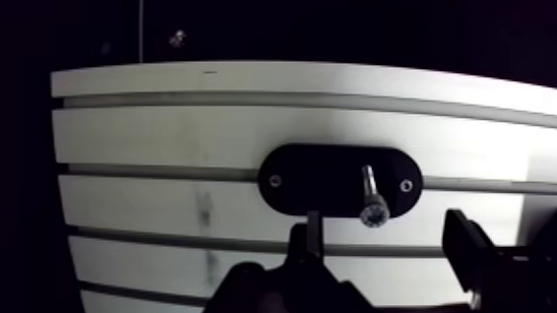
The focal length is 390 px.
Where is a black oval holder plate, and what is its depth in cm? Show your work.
Position in the image: (315, 169)
Endpoints: (257, 178), (422, 184)
Apparent size = √((422 - 257)² + (184 - 178)²) = 165 px
True size ≈ 10.4 cm
Distance = focal length × true size / apparent size = 390 × 10.4 / 165 = 24.6 cm
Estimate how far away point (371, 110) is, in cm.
24.2
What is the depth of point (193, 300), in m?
0.282
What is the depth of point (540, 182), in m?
0.255
